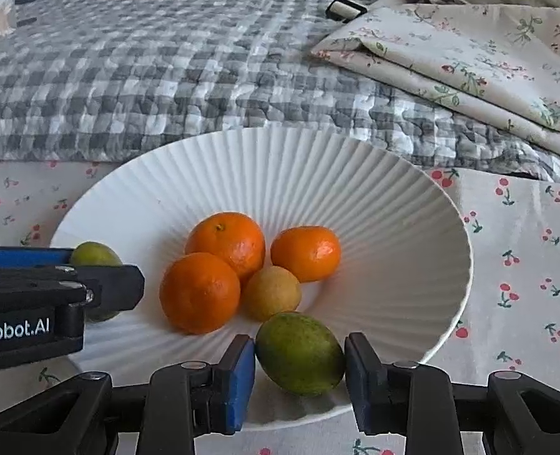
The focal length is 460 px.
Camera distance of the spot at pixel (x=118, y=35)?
Close to 0.428 m.
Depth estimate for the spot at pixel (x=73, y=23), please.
0.513 m from the camera.
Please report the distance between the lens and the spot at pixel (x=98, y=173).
0.341 m, roughly.
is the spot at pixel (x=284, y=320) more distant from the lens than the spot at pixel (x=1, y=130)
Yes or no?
no
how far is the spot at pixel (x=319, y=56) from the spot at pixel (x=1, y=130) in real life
approx 0.288 m
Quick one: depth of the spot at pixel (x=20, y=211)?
Depth: 0.313 m.
